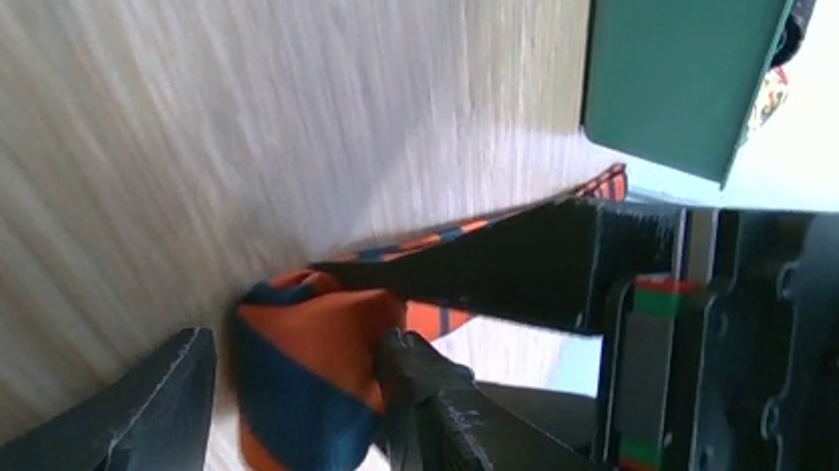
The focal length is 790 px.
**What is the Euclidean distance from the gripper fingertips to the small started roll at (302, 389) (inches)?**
0.4 in.

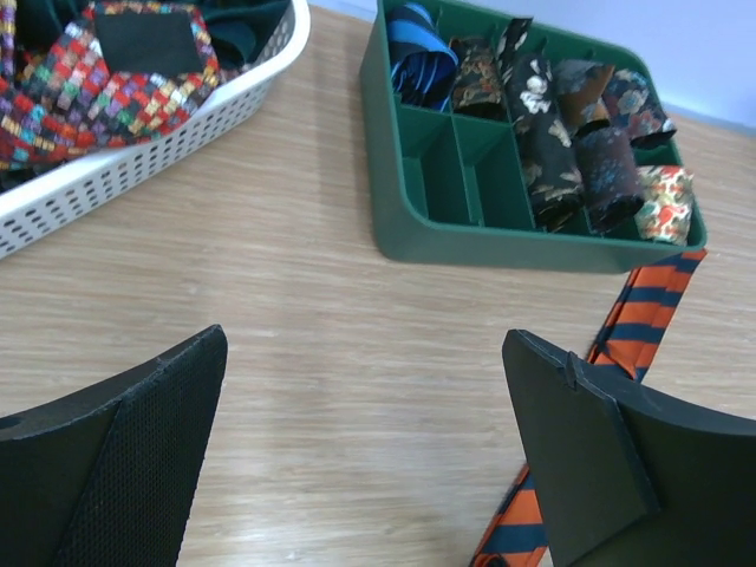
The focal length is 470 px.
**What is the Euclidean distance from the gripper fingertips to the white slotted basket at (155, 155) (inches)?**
9.5 in.

